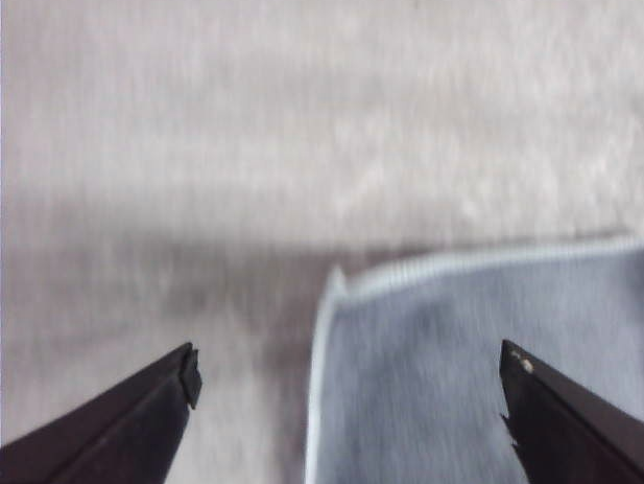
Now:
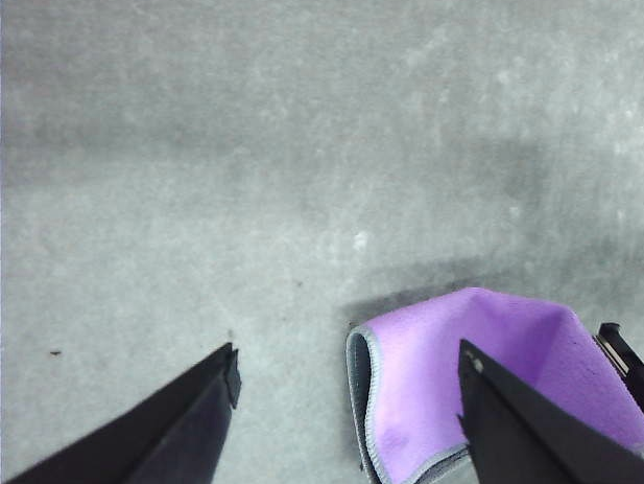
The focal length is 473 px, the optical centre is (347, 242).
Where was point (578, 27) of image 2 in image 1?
[548, 142]
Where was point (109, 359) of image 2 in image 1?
out of view
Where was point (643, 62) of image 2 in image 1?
[636, 168]
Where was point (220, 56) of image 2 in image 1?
[46, 241]
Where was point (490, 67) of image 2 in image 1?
[449, 200]
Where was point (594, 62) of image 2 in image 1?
[578, 176]
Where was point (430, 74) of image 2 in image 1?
[371, 219]
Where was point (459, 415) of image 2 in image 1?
on the gripper
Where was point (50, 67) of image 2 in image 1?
out of view
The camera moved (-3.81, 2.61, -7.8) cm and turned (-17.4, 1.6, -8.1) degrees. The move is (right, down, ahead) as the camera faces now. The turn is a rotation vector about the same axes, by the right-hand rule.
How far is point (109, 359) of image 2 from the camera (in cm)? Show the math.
Match in image 1: out of view, so can't triangulate
Estimated depth ≈ 21.1 cm
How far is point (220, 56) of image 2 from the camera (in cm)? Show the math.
Match in image 1: (46, 241)
Lens distortion: small
With the camera's turn undone = (46, 241) rotated by (17.4, -1.6, 8.1) degrees = (21, 43)
Shift in x = 21 − 220 = -199 px
Pixels from centre = 21 − 347 = -326 px
Depth = (focal length × move right − pixels from centre × move ahead) ÷ shift = (473 × (-3.81) − (-326) × (-7.8)) ÷ (-199) = (-1802.13 − 2542.8) ÷ (-199) = -4344.93 ÷ (-199) = 21.8 cm
